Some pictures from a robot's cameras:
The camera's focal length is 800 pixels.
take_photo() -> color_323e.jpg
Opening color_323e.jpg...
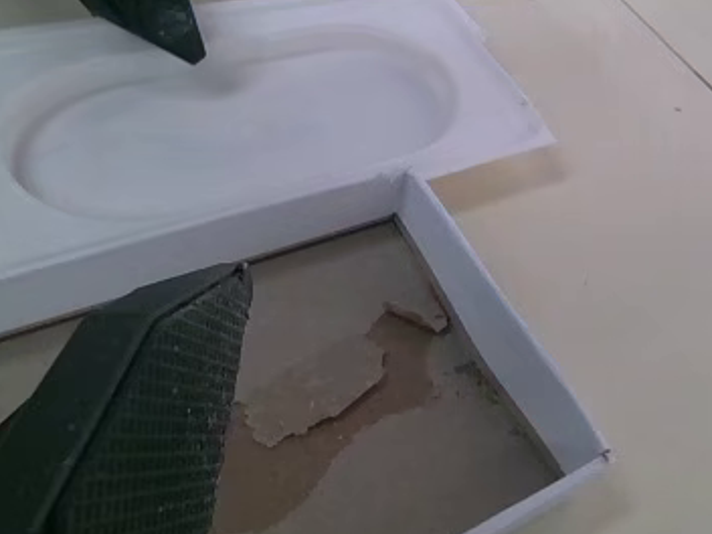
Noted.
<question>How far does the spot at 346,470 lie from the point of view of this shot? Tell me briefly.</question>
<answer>0.182 m or so.</answer>
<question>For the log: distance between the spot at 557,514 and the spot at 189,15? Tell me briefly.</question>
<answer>Somewhere around 0.171 m.</answer>
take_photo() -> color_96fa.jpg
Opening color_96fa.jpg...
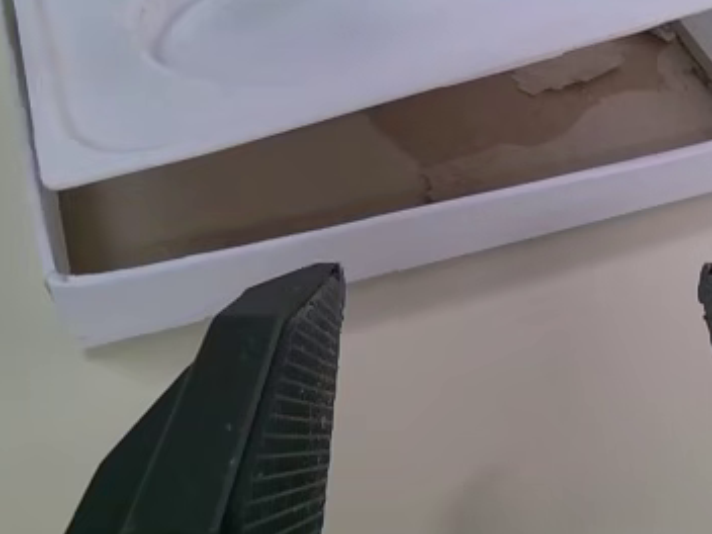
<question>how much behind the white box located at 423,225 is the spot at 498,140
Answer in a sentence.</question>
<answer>The spot at 498,140 sits 0.033 m further back.</answer>
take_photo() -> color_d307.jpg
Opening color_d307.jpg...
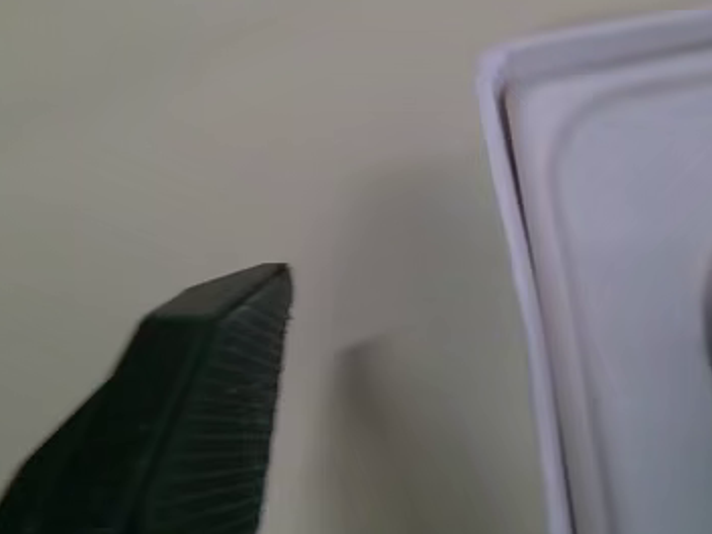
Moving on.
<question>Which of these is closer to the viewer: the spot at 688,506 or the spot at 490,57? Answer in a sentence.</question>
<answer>It looks like the spot at 688,506 is nearer.</answer>
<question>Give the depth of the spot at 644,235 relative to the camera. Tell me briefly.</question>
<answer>Around 0.105 m.</answer>
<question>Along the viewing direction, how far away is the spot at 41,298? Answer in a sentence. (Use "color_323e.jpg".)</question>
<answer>It's about 0.189 m away.</answer>
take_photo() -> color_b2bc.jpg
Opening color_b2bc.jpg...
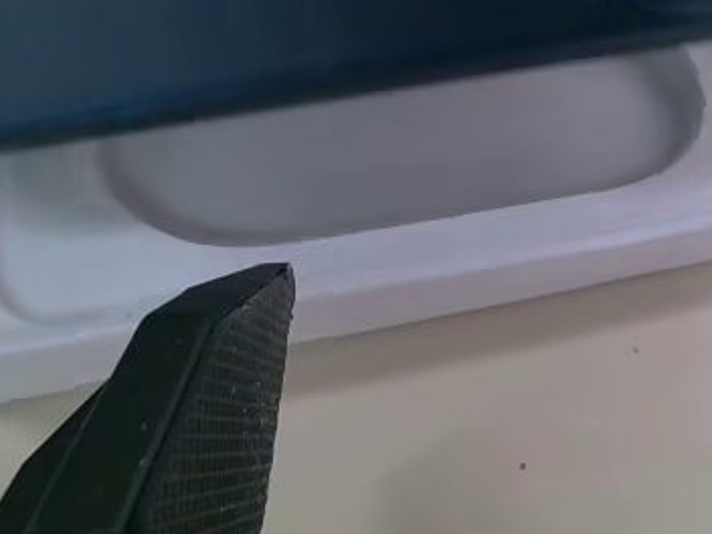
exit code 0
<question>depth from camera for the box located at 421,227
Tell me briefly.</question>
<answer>Around 0.165 m.</answer>
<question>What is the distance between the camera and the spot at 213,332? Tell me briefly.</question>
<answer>0.077 m from the camera.</answer>
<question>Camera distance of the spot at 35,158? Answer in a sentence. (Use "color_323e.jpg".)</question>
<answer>I'd estimate 0.221 m.</answer>
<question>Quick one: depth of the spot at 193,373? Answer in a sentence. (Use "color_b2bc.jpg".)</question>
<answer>The spot at 193,373 sits about 0.072 m away.</answer>
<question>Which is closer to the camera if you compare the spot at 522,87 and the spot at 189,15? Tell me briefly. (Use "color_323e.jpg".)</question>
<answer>Going with the spot at 189,15.</answer>
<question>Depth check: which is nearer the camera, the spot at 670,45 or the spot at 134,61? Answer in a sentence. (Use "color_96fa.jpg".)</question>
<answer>The spot at 134,61 is nearer.</answer>
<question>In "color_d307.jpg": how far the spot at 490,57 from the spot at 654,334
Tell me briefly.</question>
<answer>Roughly 0.047 m in a straight line.</answer>
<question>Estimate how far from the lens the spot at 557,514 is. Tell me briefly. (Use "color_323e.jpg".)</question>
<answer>About 0.184 m.</answer>
